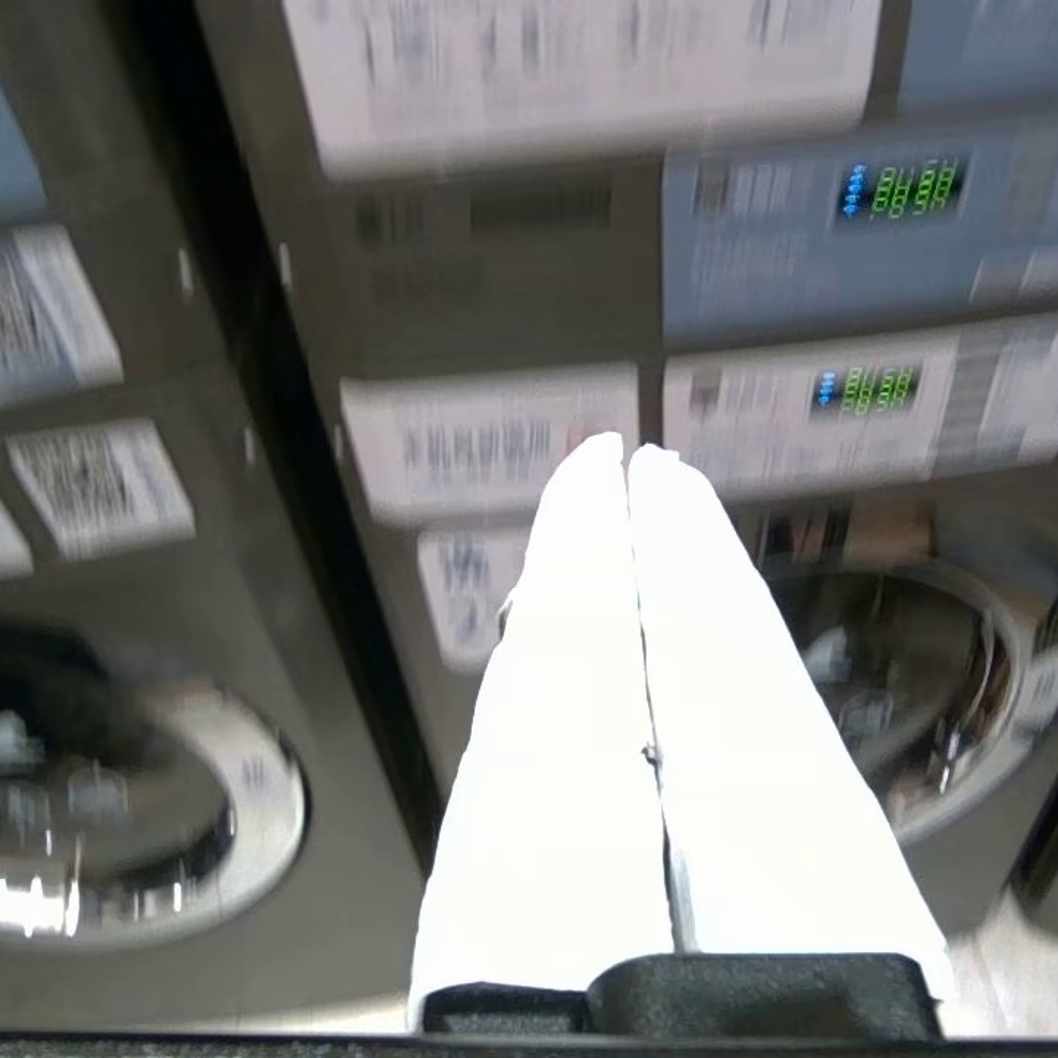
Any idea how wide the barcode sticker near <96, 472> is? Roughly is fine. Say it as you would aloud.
Ten centimetres.

